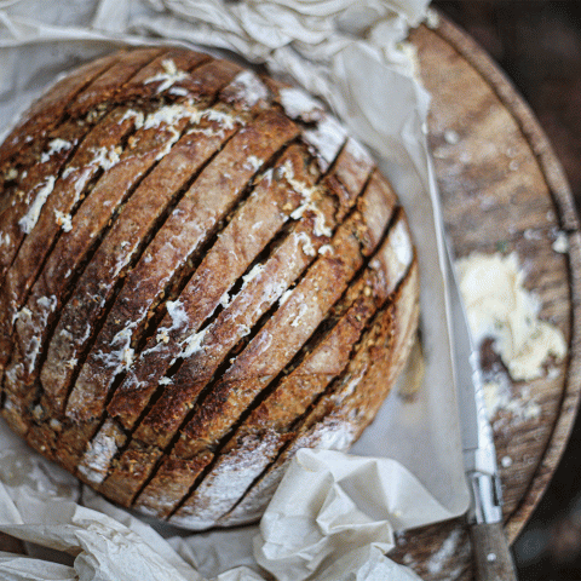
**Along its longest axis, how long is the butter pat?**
0.065 m.

